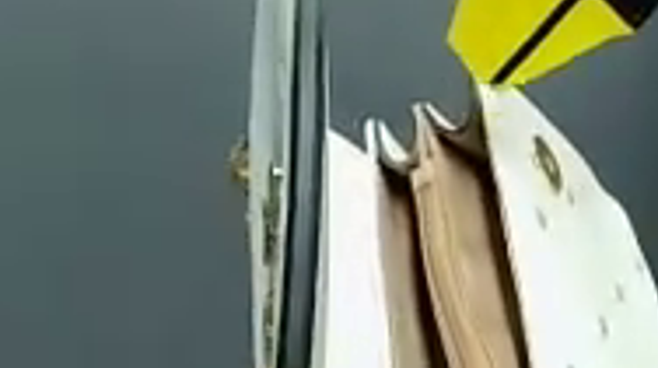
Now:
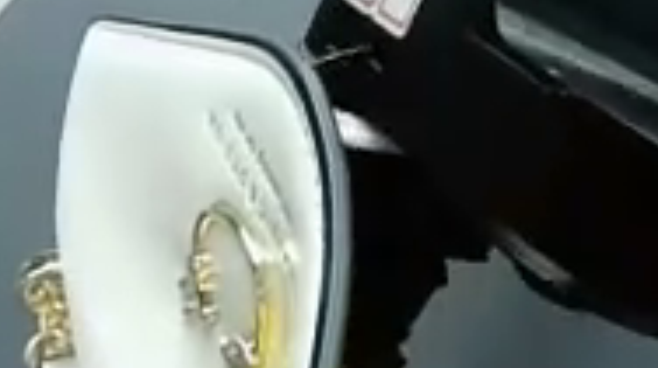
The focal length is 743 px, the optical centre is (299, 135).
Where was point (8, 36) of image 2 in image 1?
out of view
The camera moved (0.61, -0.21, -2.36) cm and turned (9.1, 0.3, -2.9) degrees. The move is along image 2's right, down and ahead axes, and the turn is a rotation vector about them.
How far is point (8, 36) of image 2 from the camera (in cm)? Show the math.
Same point in image 1: out of view, so can't triangulate
Estimated depth ≈ 66.6 cm
